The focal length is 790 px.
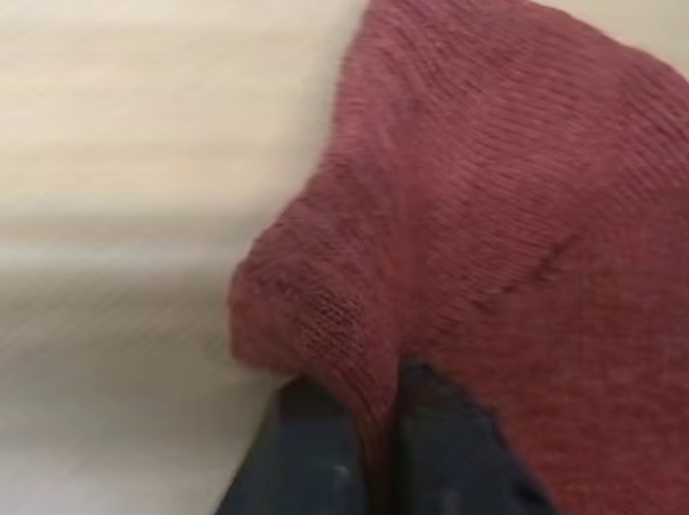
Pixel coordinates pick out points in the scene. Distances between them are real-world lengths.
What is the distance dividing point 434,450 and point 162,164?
0.070 metres

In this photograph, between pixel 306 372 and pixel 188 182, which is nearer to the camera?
pixel 306 372

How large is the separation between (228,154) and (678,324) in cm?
6.9

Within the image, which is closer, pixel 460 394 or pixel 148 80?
pixel 460 394

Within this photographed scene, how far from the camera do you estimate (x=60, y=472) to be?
0.104 m

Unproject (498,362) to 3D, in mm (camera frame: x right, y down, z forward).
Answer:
(20, 14, 105)

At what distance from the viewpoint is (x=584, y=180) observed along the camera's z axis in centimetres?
11.2

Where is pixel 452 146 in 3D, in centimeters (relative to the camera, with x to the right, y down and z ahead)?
(1.5, -1.5, 11.1)

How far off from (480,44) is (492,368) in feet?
0.152

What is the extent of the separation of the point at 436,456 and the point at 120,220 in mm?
68

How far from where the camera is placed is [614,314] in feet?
0.355

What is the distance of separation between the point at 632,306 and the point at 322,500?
61 millimetres

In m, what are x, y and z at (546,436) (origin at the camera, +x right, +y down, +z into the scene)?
(0.026, 0.023, 0.103)

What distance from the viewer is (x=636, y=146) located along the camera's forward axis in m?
0.114

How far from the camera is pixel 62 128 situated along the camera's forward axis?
0.403ft

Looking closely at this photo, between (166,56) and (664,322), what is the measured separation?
0.085 meters

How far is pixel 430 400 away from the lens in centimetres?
7.6

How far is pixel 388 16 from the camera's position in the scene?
0.115 meters

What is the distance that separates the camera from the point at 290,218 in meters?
0.092

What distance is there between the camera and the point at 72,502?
0.103 m

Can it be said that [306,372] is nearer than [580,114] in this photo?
Yes
